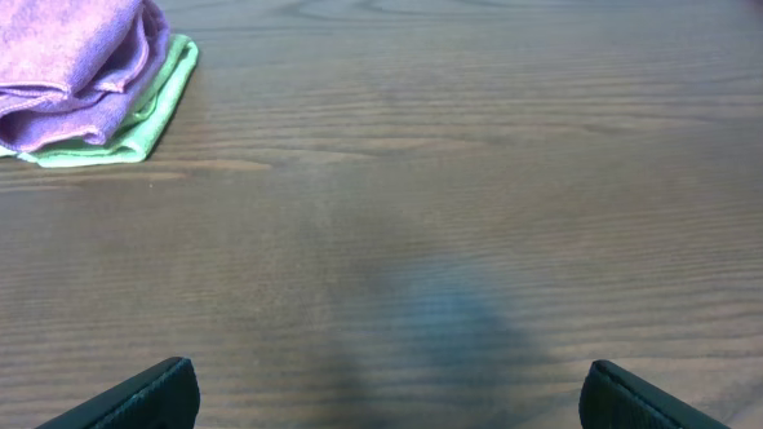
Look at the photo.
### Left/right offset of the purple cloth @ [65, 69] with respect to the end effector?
left by 199 mm

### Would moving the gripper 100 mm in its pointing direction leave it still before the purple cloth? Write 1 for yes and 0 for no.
1

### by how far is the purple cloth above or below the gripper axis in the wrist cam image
up by 50 mm

